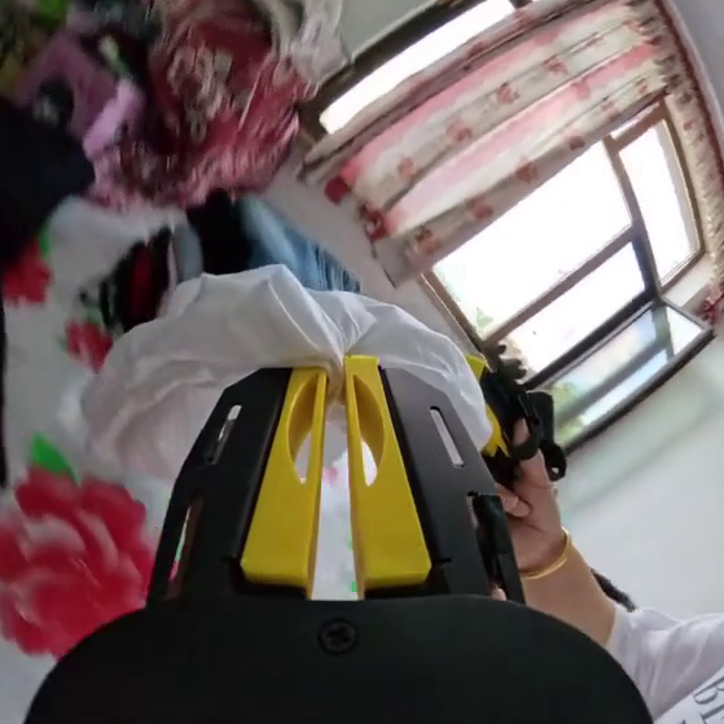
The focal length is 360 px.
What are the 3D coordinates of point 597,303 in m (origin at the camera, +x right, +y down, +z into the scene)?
(1.633, -0.392, 2.204)

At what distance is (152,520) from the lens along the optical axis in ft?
1.02

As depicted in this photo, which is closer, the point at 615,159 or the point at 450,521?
the point at 450,521

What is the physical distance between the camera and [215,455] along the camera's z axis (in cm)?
8.1

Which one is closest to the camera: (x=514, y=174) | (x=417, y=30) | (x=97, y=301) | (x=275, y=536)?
(x=275, y=536)

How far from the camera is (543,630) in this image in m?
0.05

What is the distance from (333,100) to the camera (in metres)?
1.36

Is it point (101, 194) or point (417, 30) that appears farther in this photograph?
point (417, 30)

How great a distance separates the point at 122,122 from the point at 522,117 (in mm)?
1629

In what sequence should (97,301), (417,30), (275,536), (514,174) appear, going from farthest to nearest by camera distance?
(514,174) → (417,30) → (97,301) → (275,536)

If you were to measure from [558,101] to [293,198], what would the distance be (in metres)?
1.36

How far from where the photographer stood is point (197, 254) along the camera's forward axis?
18.16 inches

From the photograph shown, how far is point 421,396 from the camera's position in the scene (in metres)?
0.10

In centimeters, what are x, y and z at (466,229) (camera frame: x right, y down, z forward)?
(48.7, -60.4, 157.5)

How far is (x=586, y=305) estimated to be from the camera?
2.21m

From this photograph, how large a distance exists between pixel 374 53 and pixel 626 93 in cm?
133.8

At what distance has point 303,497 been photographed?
0.07m

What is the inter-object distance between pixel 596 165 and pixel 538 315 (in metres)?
1.01

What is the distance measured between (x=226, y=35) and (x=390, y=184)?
3.654 ft

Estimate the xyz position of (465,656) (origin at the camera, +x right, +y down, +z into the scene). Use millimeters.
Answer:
(16, 45, 44)

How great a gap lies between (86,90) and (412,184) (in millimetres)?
1365

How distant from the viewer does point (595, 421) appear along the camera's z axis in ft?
6.61

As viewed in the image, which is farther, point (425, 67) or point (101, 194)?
point (425, 67)
